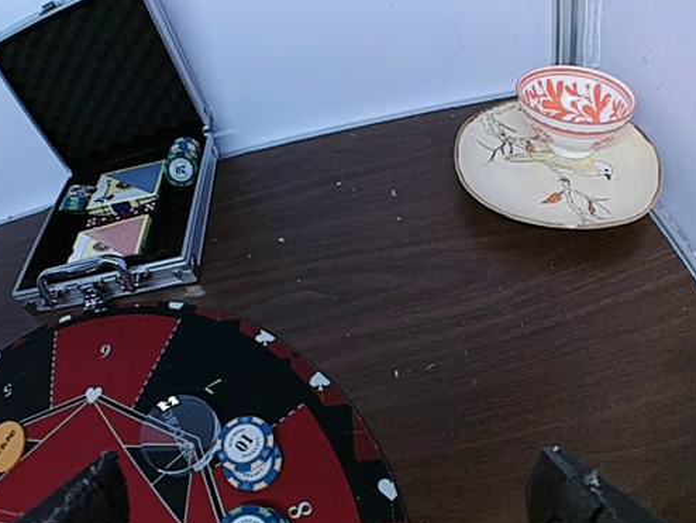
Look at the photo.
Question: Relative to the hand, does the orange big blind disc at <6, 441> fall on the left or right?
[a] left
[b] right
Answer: a

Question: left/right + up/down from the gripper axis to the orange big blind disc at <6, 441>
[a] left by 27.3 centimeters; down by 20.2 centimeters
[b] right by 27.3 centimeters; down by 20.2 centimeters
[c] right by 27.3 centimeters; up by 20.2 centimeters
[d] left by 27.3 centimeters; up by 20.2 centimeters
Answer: a

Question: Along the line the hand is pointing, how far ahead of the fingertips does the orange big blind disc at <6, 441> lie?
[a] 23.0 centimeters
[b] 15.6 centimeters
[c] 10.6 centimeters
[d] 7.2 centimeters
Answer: b

